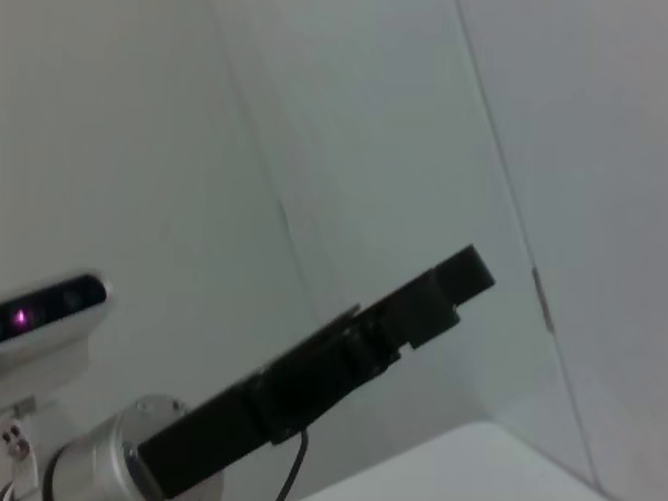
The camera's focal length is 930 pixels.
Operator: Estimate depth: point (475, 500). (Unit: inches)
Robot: 26.4
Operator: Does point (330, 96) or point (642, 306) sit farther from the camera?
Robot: point (330, 96)
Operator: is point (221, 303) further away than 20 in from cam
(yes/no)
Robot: yes
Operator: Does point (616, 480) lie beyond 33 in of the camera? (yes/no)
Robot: no
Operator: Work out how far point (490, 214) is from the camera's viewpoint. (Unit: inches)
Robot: 24.5
